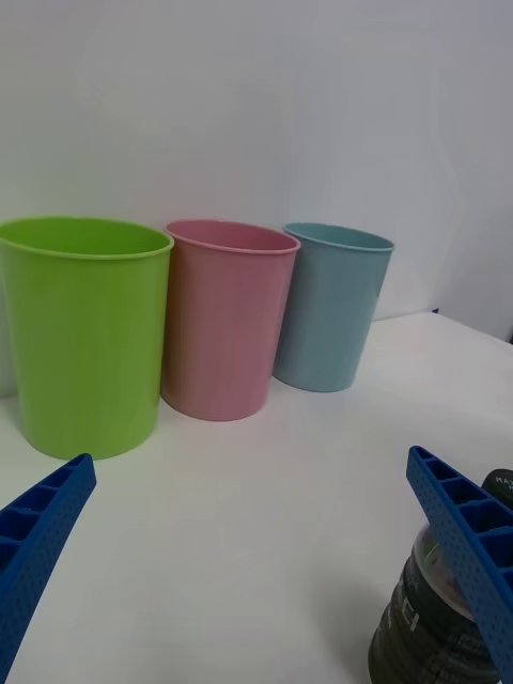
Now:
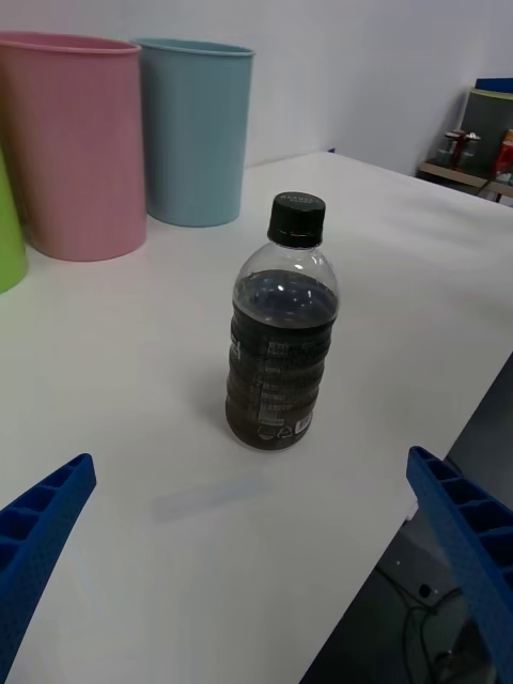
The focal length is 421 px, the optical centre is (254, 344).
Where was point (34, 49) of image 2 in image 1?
[218, 251]
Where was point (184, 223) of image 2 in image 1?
[303, 386]
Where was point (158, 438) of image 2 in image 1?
out of view
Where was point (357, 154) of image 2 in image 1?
[459, 313]
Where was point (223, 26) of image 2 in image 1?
[356, 212]
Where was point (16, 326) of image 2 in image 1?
[148, 495]
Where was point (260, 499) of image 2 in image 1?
out of view
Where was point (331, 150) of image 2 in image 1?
[435, 310]
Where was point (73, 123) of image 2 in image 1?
[233, 306]
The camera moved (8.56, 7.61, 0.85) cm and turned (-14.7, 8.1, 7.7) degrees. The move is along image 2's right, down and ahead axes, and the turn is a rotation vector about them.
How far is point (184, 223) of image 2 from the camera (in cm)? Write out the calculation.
In image 1: (303, 386)
Lens distortion: small
With the camera's turn undone = (303, 386) rotated by (14.7, -8.1, -7.7) degrees = (241, 275)
Shift in x = 241 - 184 = 57 px
Pixels from centre = 241 - 254 = -13 px
Depth = (focal length * move right - pixels from centre * move ahead) / shift = (421 * 8.56 - (-13) * 0.85) / 57 = (3603.76 - (-11.05)) / 57 = 3614.81 / 57 = 63.4 cm
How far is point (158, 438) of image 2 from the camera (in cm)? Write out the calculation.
In image 1: out of view, so can't triangulate
Depth ~ 31.9 cm
